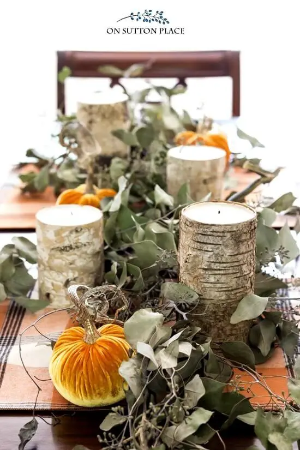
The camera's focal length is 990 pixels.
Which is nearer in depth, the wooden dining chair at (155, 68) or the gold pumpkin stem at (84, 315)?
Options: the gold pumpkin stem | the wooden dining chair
the gold pumpkin stem
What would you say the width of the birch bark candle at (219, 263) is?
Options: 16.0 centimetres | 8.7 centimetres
8.7 centimetres
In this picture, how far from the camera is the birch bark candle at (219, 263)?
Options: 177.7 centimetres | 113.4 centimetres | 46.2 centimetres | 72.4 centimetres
113.4 centimetres
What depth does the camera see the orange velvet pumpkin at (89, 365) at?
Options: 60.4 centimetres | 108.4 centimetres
108.4 centimetres
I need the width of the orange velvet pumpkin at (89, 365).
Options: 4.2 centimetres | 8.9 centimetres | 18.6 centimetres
8.9 centimetres
